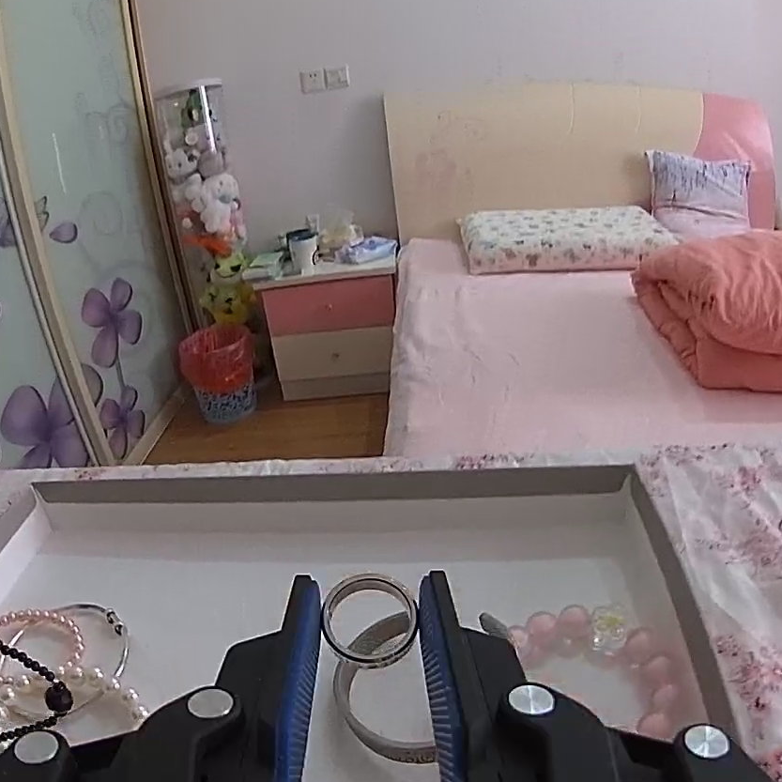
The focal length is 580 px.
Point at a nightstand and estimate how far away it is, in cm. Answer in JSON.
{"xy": [332, 313], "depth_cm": 186.3}
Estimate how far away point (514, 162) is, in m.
1.804
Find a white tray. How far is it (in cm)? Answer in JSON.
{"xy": [196, 563], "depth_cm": 27.4}
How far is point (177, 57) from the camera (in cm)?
172.9
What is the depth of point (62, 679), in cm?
21.0
